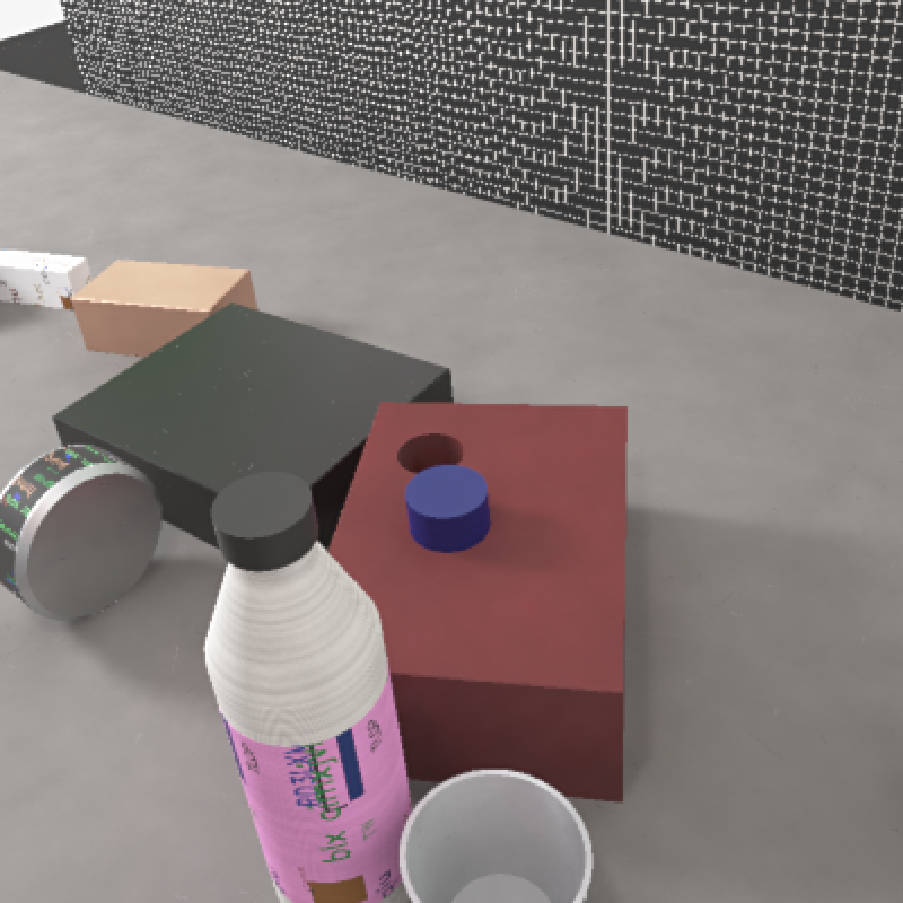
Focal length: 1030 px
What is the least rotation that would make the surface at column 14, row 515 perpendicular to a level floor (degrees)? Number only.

49

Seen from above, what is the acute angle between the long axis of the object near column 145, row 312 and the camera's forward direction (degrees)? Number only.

68

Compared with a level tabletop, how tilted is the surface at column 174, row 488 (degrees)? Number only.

90

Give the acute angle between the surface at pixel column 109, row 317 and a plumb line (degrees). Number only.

0

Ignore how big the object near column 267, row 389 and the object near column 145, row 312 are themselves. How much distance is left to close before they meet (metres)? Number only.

0.006

